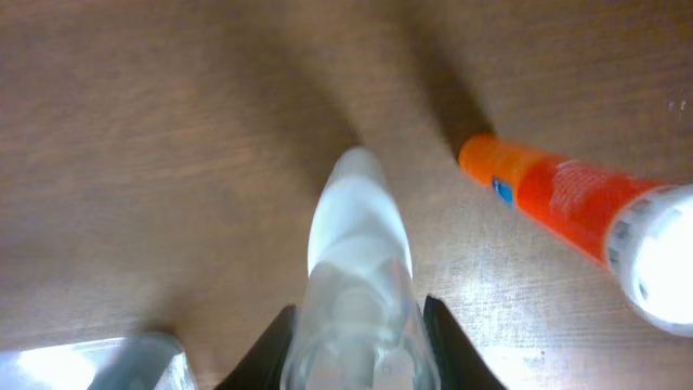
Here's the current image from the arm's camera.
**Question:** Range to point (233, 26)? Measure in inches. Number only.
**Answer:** 7.4

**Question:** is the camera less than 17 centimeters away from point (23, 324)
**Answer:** No

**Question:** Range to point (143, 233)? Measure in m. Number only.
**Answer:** 0.220

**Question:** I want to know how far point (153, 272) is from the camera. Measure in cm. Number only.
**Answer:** 22.7

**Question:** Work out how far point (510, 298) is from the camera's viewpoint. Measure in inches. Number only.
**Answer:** 9.2

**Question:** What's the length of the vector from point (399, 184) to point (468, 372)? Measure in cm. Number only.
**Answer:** 15.7

